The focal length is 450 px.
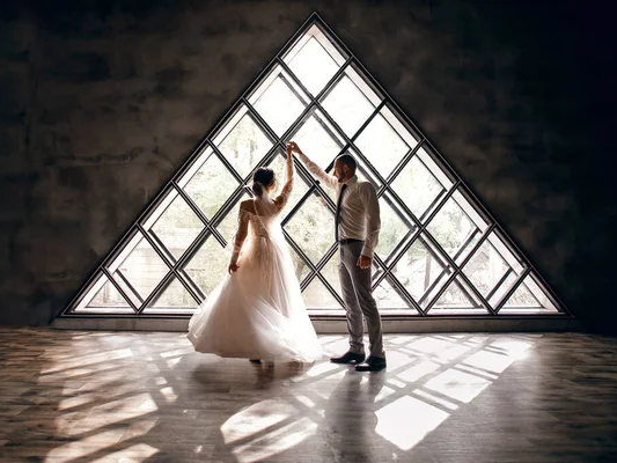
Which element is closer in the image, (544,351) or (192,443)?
(192,443)

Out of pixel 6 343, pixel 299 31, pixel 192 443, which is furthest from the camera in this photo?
pixel 299 31

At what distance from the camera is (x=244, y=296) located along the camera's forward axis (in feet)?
10.4

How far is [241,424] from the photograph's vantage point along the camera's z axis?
7.29 feet

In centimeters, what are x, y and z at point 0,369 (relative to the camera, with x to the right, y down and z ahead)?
(-208, 93, 297)

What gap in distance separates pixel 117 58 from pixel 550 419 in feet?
14.7

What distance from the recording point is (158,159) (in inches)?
167

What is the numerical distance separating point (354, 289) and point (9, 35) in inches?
161

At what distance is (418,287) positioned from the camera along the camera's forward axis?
172 inches

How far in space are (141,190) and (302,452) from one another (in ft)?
10.1

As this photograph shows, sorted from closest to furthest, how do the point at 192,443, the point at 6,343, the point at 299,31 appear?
1. the point at 192,443
2. the point at 6,343
3. the point at 299,31

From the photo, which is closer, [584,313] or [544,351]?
[544,351]

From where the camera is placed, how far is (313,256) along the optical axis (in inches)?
169

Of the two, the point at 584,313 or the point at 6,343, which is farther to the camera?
the point at 584,313

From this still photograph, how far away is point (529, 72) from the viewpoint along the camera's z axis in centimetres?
442

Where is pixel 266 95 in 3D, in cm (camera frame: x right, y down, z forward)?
(-42, -135, 446)

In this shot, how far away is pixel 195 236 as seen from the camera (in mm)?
4237

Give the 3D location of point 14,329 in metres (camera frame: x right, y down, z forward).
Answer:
(-2.73, 0.91, 4.09)

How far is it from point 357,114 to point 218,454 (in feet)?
10.9

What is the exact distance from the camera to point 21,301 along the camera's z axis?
4187mm

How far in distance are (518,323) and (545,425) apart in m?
2.16

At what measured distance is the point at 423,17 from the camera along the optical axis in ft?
14.4

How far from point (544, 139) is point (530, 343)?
1.94 m
